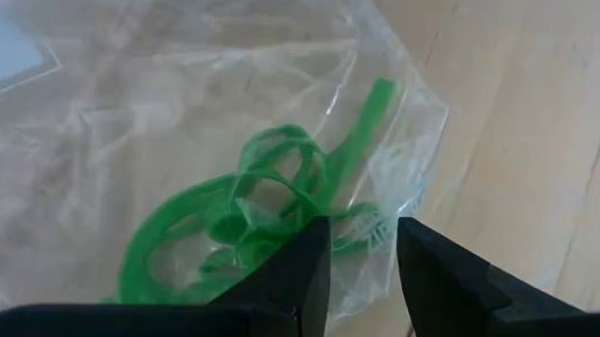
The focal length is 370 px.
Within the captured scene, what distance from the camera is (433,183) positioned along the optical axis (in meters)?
0.126

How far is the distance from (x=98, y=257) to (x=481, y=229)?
0.125 metres

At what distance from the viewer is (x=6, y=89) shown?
0.123 meters

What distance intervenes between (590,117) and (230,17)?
139 millimetres

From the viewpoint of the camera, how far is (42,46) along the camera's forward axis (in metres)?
0.126

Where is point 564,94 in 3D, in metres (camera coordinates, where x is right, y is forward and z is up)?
(0.100, 0.134, 0.028)

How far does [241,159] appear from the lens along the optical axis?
0.406ft

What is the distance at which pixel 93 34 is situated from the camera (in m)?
0.128

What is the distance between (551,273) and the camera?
0.405 ft

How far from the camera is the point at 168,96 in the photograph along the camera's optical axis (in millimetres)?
126

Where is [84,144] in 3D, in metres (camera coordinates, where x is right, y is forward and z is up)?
(-0.069, 0.122, 0.008)

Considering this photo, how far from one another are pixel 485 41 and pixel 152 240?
13.7cm

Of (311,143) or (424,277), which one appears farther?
(311,143)

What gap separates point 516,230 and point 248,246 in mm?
92

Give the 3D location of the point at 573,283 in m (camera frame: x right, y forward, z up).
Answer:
(0.095, 0.123, -0.040)

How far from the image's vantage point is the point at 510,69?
135mm

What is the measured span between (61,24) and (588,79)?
19.2cm

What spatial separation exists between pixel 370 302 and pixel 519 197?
65mm

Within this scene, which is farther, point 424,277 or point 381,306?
point 381,306

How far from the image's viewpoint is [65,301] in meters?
0.114
